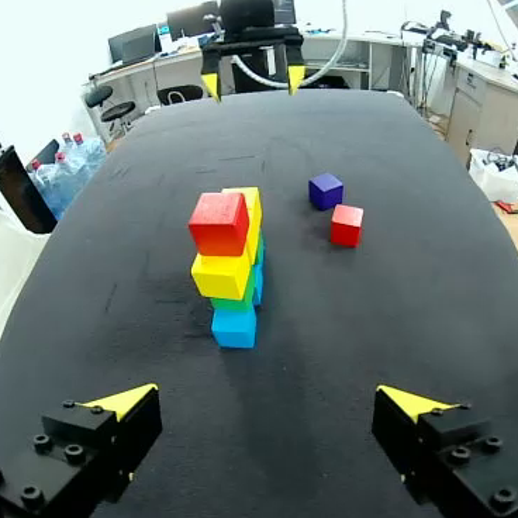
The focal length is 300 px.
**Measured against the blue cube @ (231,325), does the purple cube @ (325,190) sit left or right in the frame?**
Right.

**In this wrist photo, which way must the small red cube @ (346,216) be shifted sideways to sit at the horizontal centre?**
Left.

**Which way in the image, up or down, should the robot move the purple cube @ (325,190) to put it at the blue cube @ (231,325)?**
Down.

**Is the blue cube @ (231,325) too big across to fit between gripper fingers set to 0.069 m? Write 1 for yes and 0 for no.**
0

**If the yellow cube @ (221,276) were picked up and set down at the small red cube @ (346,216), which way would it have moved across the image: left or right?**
Right.

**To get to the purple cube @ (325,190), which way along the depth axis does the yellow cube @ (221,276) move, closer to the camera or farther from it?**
Farther.

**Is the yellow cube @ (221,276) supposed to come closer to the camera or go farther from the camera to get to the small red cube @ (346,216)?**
Farther.

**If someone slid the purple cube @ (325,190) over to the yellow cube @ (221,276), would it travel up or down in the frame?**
Down.

